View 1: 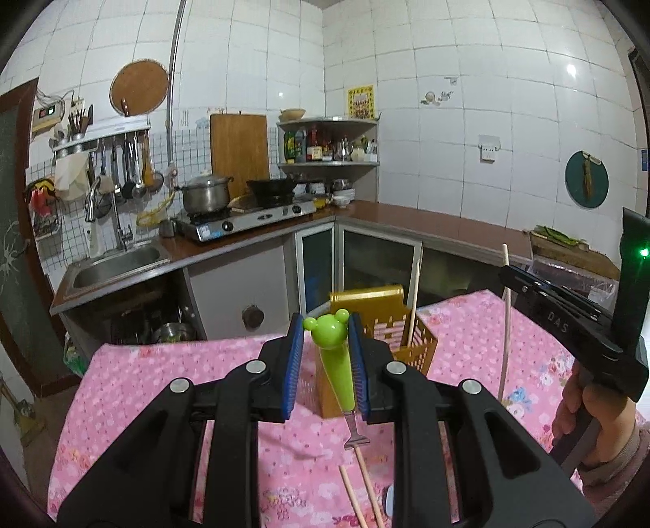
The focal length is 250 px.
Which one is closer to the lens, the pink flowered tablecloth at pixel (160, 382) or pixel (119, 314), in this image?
The nearer one is the pink flowered tablecloth at pixel (160, 382).
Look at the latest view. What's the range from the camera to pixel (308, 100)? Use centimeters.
178.6 cm or so.
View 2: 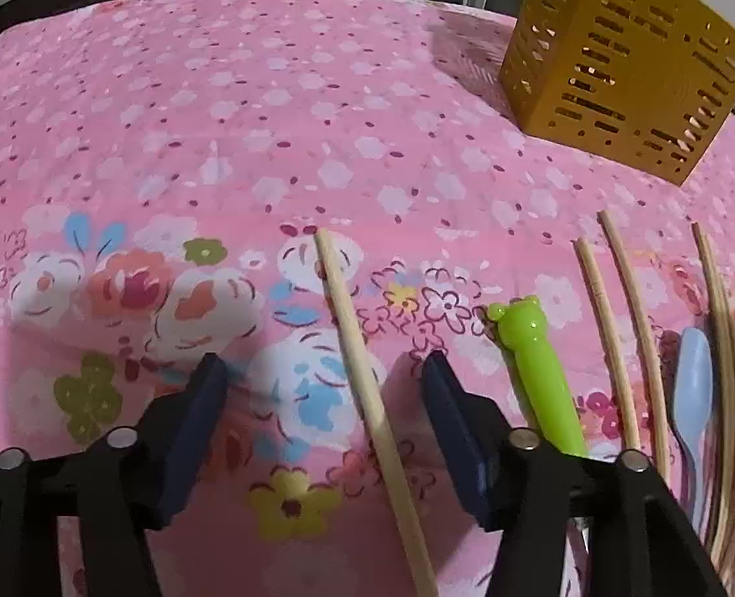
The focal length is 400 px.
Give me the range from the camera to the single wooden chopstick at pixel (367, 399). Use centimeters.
I'd say 12.4 cm.
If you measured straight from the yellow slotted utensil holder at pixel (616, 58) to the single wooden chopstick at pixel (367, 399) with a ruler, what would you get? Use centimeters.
Best guess: 21.6 cm.
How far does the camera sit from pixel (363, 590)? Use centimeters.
Its depth is about 9.6 cm.
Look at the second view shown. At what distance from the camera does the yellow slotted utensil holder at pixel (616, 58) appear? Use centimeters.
I'd estimate 16.2 cm.
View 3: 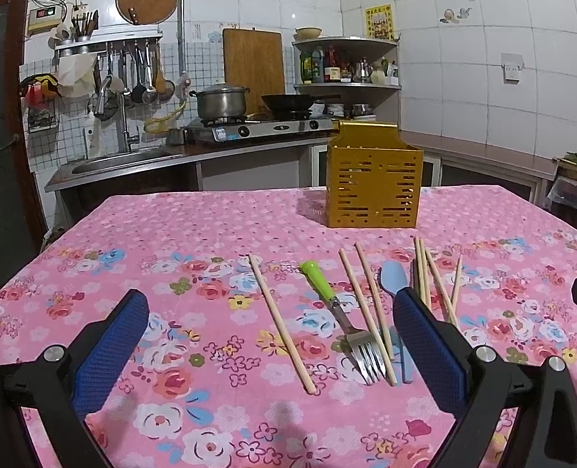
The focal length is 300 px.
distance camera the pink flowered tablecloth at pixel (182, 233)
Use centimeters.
Somewhere near 45.1 cm.
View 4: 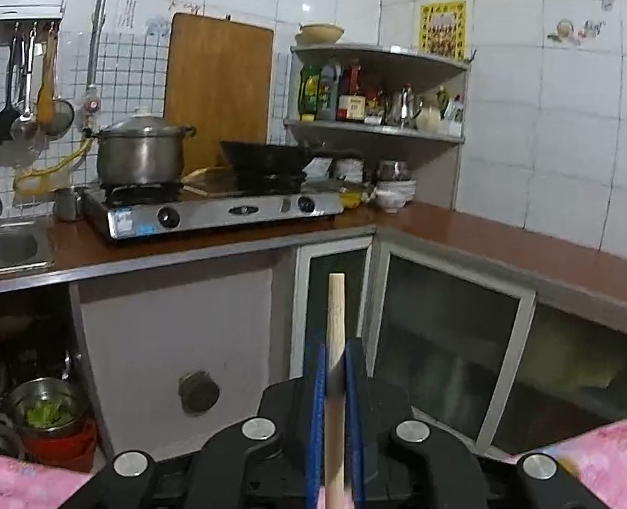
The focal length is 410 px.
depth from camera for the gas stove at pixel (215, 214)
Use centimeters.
Roughly 99.4 cm.
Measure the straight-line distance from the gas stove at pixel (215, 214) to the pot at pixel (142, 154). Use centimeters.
I get 24.3 cm.
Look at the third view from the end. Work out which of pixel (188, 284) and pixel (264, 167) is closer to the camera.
Pixel (188, 284), by the look of it.
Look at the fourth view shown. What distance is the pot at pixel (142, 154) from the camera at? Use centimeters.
The depth is 94.1 cm.
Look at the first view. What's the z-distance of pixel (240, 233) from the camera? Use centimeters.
About 112.4 cm.
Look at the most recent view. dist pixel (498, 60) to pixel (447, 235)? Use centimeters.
Around 82.5 cm.
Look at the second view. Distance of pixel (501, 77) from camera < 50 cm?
Yes.
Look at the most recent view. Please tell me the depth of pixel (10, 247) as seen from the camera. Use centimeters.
Roughly 79.7 cm from the viewpoint.
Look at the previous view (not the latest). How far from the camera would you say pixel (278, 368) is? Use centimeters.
22.7 cm or so.
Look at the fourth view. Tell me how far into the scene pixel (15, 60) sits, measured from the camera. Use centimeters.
Roughly 86.9 cm.
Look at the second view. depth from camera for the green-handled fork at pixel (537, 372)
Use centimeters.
Roughly 13.1 cm.
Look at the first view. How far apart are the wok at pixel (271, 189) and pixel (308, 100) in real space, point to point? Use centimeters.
The distance is about 103.8 cm.
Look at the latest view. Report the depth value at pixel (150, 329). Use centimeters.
Somewhere near 94.3 cm.
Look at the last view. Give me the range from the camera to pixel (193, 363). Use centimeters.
Somewhere near 106.5 cm.
